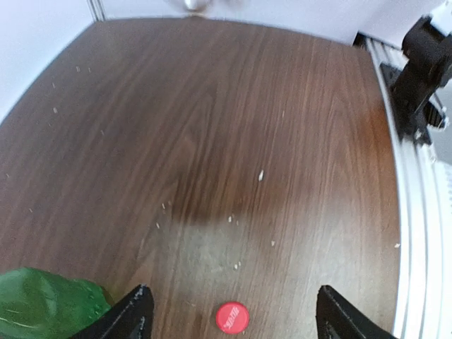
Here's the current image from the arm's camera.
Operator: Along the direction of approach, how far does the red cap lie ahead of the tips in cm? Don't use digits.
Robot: six centimetres
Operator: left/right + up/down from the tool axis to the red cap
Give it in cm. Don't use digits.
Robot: left: zero centimetres / down: ten centimetres
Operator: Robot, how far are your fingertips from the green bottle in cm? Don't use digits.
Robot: thirteen centimetres
